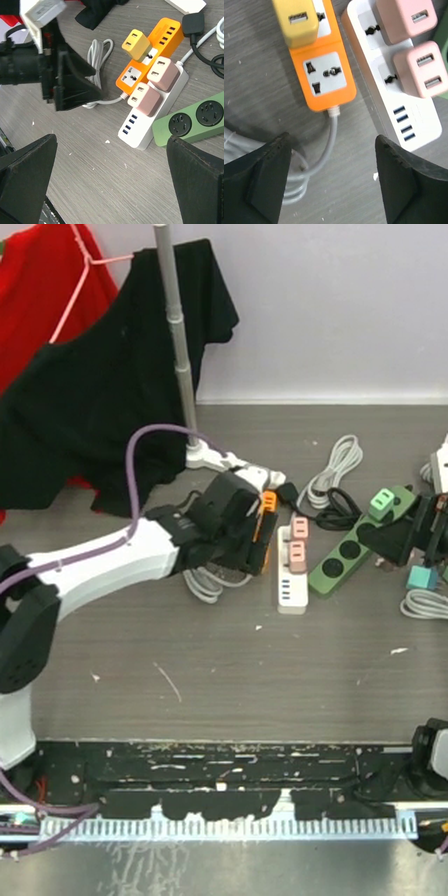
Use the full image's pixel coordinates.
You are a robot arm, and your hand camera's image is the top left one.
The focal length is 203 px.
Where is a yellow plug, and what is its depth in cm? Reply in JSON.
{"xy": [136, 44], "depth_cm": 34.6}
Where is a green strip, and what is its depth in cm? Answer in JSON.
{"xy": [217, 114], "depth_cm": 26.3}
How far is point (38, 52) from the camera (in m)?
0.273
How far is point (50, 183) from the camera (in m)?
0.473
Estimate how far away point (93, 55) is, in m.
0.455
